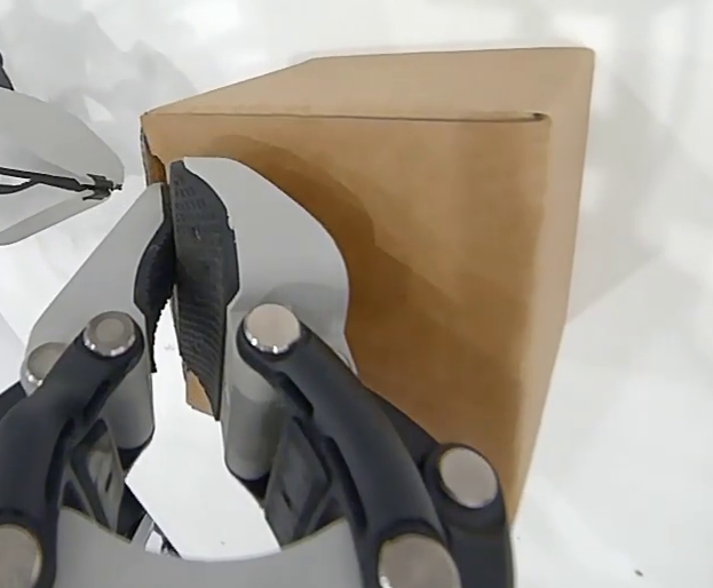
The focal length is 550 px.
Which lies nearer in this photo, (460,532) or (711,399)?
(460,532)

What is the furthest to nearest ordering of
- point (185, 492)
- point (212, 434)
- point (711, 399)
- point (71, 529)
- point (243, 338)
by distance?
point (185, 492) → point (212, 434) → point (711, 399) → point (243, 338) → point (71, 529)

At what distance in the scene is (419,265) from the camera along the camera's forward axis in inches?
4.34

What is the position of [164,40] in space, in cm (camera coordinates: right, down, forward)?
(-7.2, -9.6, 18.7)

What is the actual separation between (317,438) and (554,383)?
132mm

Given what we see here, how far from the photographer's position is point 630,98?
14.5cm

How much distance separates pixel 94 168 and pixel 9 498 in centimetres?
11.3

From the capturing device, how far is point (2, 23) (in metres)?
0.216

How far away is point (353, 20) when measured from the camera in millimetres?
159

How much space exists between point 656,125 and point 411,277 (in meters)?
0.081

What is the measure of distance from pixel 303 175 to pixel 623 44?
0.089 m

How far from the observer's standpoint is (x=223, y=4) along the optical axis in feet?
0.561

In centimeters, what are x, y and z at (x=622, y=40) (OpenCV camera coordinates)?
(6.4, -6.1, 13.8)

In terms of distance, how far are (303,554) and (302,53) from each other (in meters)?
0.149

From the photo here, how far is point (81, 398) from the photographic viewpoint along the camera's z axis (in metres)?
0.072

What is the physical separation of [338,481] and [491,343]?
49 millimetres

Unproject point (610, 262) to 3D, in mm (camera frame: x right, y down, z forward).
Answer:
(68, -9, 168)

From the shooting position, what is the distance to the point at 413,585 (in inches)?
2.50

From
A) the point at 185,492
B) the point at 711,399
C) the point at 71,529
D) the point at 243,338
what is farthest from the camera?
the point at 185,492

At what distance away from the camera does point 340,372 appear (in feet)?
0.269

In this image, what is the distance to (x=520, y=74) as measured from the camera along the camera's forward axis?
0.387 ft

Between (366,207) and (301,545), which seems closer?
(301,545)

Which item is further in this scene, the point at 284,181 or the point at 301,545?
the point at 284,181
